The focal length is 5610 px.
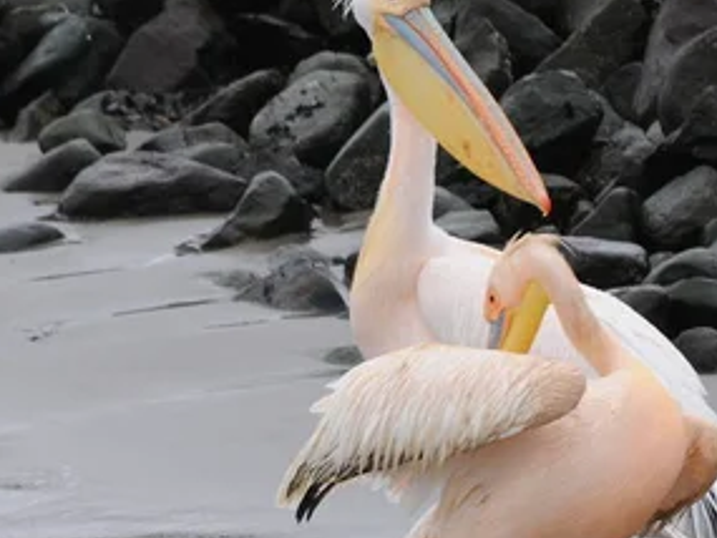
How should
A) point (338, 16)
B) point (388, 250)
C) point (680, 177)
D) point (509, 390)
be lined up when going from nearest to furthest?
1. point (509, 390)
2. point (388, 250)
3. point (680, 177)
4. point (338, 16)

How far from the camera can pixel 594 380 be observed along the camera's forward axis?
9.85 meters

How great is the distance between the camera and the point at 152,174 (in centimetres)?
2175

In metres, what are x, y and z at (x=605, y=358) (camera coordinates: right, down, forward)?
(0.43, 0.16, 9.85)

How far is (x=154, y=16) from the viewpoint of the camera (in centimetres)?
2770

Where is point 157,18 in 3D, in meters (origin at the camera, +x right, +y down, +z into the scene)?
(-0.97, -1.20, 26.98)

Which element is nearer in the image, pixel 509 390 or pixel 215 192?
pixel 509 390

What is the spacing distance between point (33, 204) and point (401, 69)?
9297 millimetres

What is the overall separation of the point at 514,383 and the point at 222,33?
17.7m

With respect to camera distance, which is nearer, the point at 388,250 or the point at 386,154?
the point at 388,250

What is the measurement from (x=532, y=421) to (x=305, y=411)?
5.55m

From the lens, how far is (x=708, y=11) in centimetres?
2203

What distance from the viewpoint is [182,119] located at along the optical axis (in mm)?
25615

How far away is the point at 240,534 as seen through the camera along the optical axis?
485 inches

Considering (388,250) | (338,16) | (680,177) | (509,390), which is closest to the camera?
(509,390)

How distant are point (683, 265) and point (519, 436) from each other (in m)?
7.62

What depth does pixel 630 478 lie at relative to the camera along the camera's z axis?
9.35m

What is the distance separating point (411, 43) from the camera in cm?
1341

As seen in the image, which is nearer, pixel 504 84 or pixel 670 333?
pixel 670 333

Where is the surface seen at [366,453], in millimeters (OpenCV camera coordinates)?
(13, 315, 9546)

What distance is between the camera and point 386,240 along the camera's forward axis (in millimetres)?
12962

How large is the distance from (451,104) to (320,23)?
1332 centimetres

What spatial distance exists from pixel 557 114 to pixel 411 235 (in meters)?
7.53
